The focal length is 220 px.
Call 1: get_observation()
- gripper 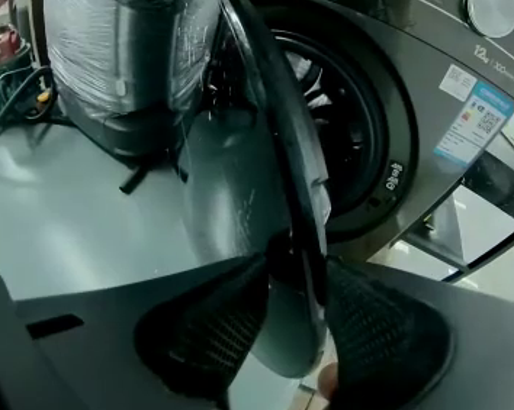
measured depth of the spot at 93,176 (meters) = 0.813
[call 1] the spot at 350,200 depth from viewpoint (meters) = 0.383
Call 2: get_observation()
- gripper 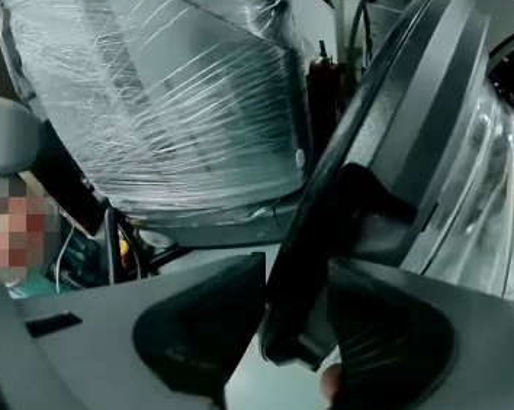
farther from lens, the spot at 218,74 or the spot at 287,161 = spot at 287,161
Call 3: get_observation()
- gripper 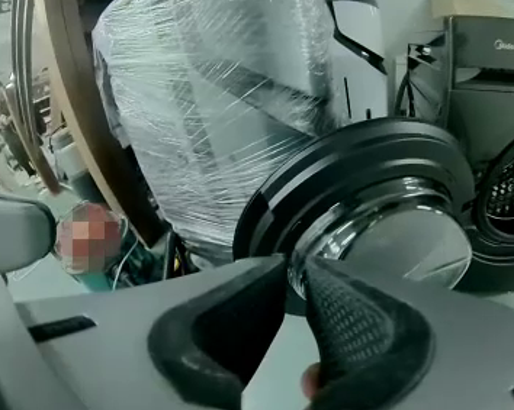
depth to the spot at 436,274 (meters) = 0.275
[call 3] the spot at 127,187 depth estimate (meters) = 1.055
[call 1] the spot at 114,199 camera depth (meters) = 0.780
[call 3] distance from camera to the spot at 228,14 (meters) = 0.334
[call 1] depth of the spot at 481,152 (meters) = 0.195
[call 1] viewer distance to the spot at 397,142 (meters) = 0.257
